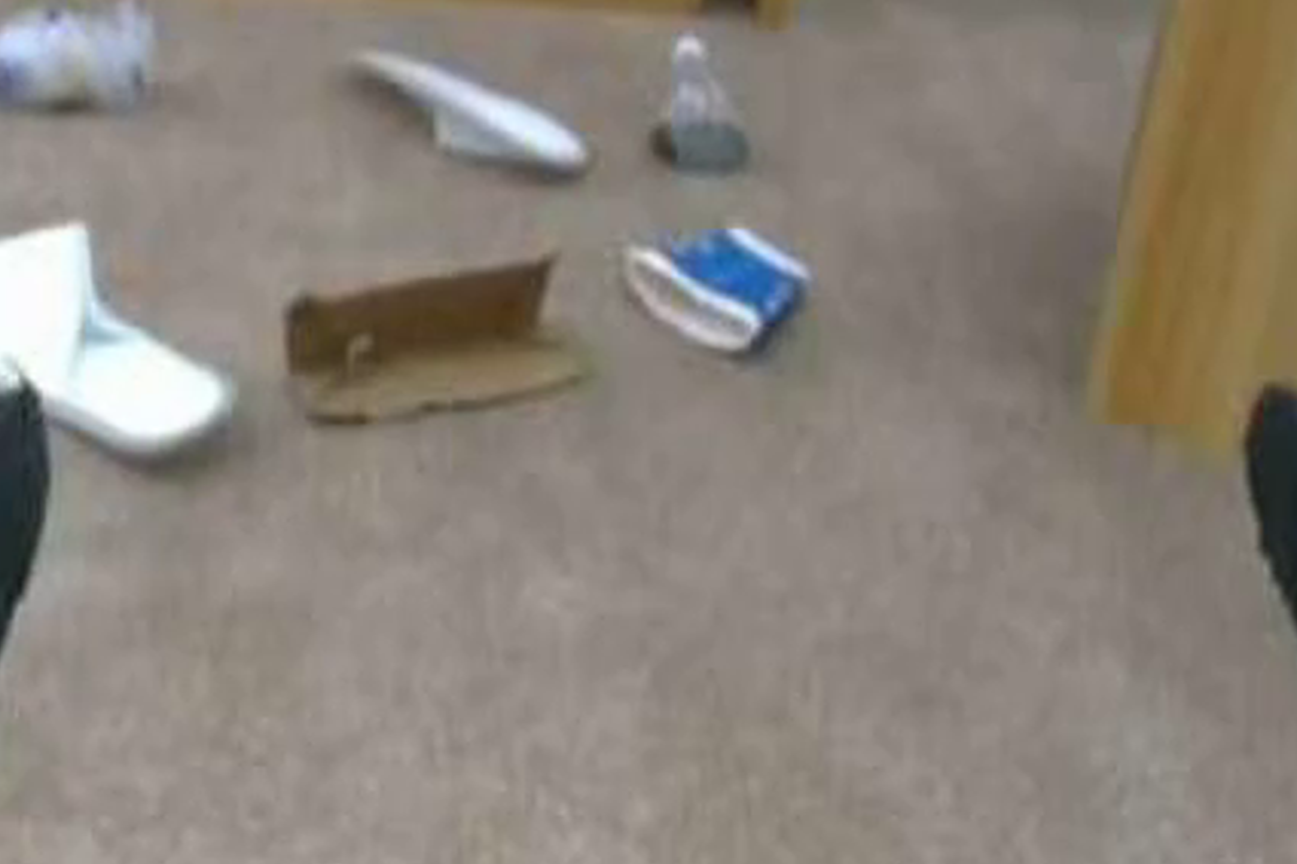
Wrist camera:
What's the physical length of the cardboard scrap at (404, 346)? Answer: That's around 19.5 centimeters.
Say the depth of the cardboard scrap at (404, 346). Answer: I'd say 102.3 centimeters.
